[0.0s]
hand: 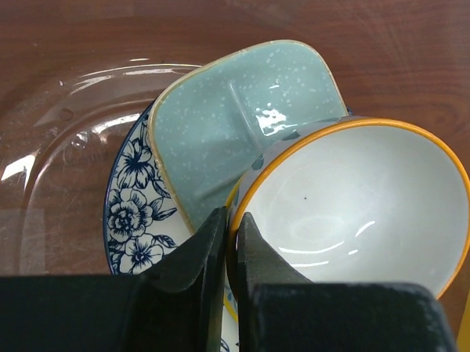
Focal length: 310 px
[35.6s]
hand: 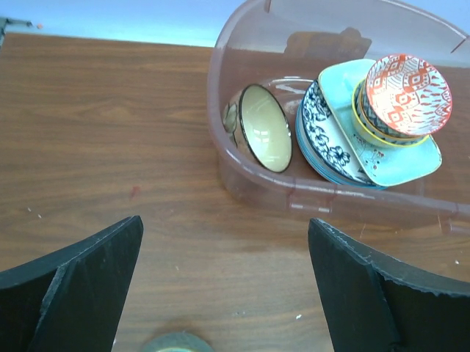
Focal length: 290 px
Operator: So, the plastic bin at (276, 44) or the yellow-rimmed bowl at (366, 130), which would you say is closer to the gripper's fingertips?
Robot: The yellow-rimmed bowl
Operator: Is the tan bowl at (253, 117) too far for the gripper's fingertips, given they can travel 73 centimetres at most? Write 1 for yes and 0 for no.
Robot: 0
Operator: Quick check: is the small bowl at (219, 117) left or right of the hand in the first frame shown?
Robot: Left
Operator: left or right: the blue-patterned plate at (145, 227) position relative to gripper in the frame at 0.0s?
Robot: Left
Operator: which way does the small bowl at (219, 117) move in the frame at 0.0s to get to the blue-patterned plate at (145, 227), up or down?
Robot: Down
